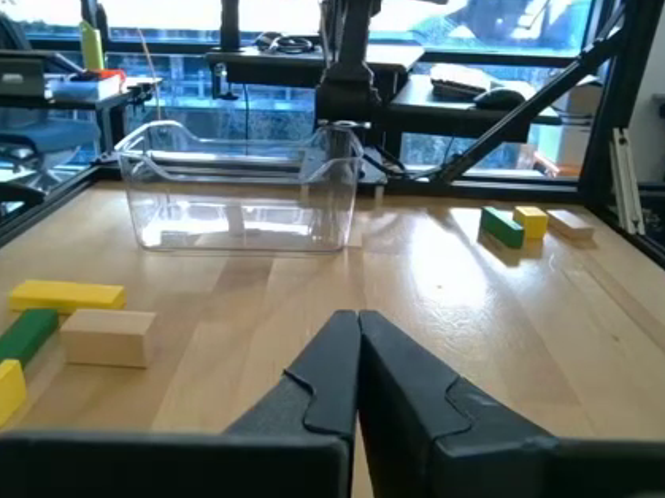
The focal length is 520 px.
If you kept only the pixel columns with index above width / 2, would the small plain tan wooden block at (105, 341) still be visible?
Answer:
No.
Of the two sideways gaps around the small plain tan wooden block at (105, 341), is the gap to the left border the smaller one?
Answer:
Yes.
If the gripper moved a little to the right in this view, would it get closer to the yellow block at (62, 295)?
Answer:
No.
